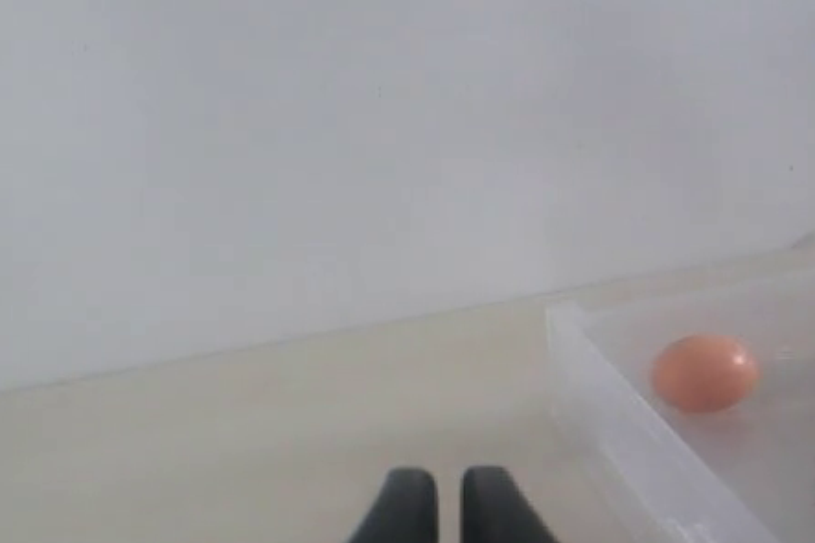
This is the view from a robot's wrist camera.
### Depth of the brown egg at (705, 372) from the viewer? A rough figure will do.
48 centimetres

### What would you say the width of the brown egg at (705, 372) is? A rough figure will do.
6 centimetres

